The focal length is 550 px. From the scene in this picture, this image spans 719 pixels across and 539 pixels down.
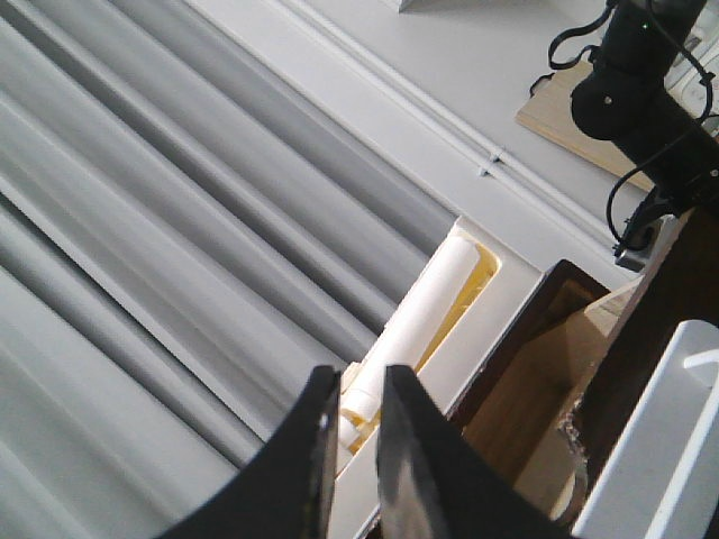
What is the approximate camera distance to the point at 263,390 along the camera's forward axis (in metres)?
0.866

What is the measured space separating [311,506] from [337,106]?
44.86 inches

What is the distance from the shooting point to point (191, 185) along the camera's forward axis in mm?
980

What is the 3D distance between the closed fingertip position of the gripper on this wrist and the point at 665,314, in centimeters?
18.3

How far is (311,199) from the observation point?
3.418 feet

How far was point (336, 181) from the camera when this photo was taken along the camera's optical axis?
1.086 m

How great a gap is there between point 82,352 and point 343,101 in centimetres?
68.7

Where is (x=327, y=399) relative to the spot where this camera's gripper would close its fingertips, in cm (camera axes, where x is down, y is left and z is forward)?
(-0.7, 0.5, -2.3)

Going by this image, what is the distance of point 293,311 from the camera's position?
0.935 m

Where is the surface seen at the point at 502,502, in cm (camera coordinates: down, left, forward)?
(3.1, -1.7, 6.8)

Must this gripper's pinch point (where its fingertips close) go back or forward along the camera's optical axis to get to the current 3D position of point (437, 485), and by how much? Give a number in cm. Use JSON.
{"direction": "back", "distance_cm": 4.5}

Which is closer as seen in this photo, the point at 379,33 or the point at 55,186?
the point at 55,186

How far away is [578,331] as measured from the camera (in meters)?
0.393

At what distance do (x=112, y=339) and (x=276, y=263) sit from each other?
0.276 m

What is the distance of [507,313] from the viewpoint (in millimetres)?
366

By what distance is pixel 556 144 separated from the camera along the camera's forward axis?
4.018 feet

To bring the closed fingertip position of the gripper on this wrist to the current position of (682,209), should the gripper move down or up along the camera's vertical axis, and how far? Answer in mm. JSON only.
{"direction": "up", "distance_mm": 65}

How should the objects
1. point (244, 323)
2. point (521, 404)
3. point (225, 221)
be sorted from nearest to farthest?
point (521, 404)
point (244, 323)
point (225, 221)

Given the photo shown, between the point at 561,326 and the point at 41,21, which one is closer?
the point at 561,326

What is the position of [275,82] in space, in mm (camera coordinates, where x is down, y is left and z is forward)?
(-343, 176, 1158)

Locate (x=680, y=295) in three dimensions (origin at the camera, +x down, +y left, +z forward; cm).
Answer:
(2.2, -14.2, 24.8)

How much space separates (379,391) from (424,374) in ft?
0.097

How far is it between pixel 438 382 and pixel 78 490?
613mm

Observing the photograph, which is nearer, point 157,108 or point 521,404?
point 521,404

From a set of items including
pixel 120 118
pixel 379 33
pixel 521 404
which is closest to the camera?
pixel 521 404

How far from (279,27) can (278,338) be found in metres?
0.717

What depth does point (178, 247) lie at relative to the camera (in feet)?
2.962
